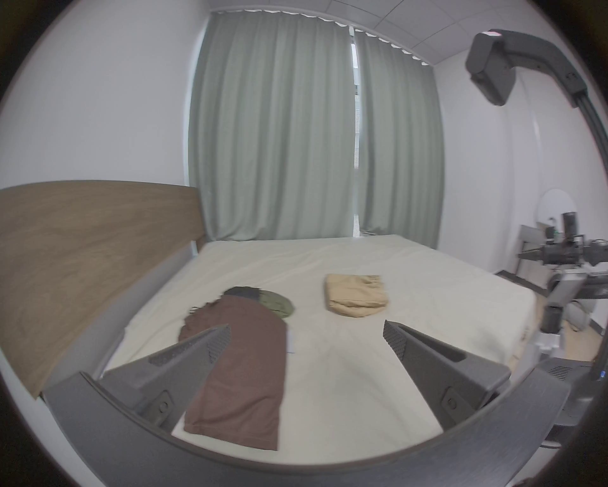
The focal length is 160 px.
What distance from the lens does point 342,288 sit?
598 mm

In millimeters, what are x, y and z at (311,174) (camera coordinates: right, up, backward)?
(64, 610, -1389)

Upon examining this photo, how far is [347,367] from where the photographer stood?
13.10 inches

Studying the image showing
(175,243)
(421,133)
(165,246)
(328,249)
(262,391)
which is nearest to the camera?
(262,391)

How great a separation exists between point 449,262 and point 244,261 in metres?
1.406

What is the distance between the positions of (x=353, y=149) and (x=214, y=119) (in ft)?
4.157

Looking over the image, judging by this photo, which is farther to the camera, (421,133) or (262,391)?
(421,133)

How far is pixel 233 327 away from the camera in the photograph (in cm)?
36.5

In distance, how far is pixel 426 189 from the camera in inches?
65.65

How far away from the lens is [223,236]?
1.342m

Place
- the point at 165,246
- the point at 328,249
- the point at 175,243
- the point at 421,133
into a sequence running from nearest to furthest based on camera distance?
the point at 165,246 < the point at 175,243 < the point at 328,249 < the point at 421,133

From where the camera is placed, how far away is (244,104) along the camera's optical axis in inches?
42.46

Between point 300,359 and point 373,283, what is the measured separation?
41.7 cm

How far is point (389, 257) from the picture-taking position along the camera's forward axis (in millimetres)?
1037

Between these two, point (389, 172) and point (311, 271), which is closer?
point (311, 271)

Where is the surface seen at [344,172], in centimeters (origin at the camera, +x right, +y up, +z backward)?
(37.7, 66.3, -145.0)

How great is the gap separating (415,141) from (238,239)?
2.185 m

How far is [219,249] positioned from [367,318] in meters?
1.066

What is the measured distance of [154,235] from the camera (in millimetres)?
613

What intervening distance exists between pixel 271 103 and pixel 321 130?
1.641ft

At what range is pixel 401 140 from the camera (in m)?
1.447

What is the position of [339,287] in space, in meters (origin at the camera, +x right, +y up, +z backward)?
(0.136, -0.167, -0.611)
